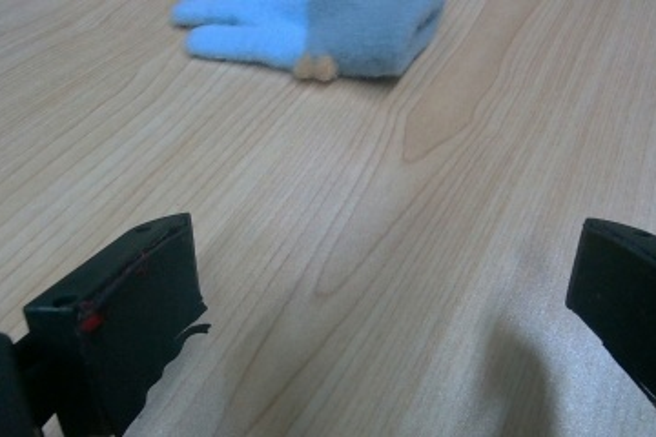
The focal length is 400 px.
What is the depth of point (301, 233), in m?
0.128
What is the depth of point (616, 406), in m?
0.097
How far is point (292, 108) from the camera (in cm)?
16.1
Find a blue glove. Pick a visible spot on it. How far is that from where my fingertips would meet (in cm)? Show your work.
Where the fingertips would meet: pixel (380, 245), depth ≈ 11.4 cm
Blue glove: pixel (321, 39), depth ≈ 16.5 cm
Forward = object depth - fingertip depth = 16.5 - 11.4 = 5.1 cm
Right of the fingertips ≈ -2.0 cm
Down from the fingertips ≈ -8.3 cm
Total distance = √(forward² + right² + down²) = √(5.1² + (-2.0)² + (-8.3)²) = 9.9 cm
